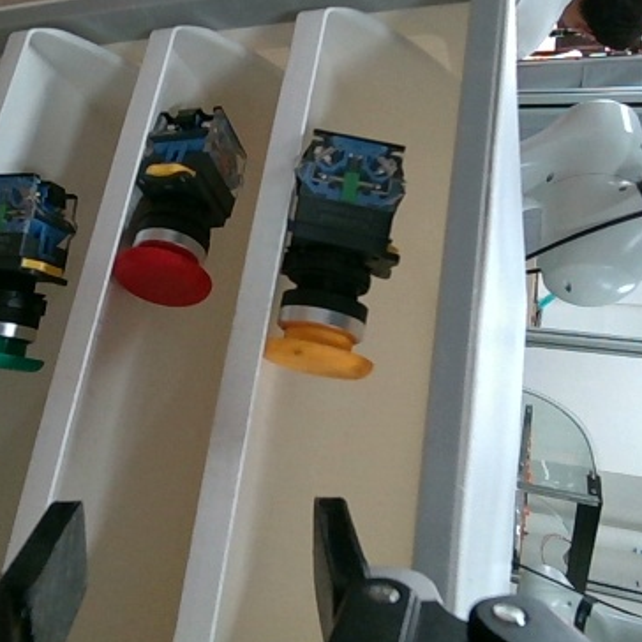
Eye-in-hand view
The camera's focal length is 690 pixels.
Query: Rotating the picture 90 degrees counterclockwise, which would sit farther left, the button at (321, 348) or the white drawer lip?
Result: the white drawer lip
Query: If pixels are streamed from the bottom row upward, does the white drawer lip arrive before the button at (321, 348)?
Result: no
Query: Right or left: which direction should I push the white drawer lip to close its gap with the photo's centre line?
Result: left
Query: Cutting the print down the middle and keeping only the left piece, would you still have most of the white drawer lip?
Result: no
